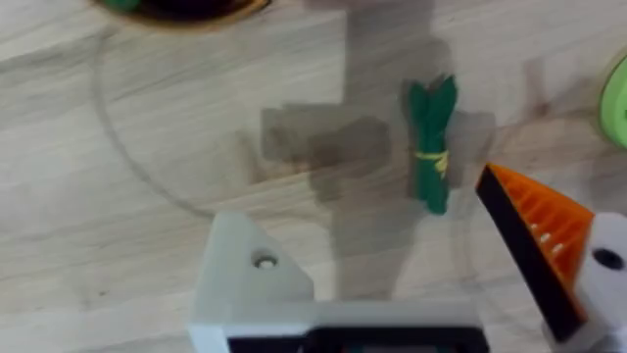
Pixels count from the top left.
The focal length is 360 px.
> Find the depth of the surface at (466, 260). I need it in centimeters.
roughly 31.8cm
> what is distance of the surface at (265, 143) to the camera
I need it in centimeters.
roughly 29.2cm
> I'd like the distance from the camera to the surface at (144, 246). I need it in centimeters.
roughly 31.9cm
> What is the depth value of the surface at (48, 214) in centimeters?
roughly 31.4cm
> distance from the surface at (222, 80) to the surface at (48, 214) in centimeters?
roughly 19.8cm
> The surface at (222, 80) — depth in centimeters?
roughly 27.9cm
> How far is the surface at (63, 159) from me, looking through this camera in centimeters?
roughly 29.9cm
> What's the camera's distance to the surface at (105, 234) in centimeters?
roughly 31.7cm
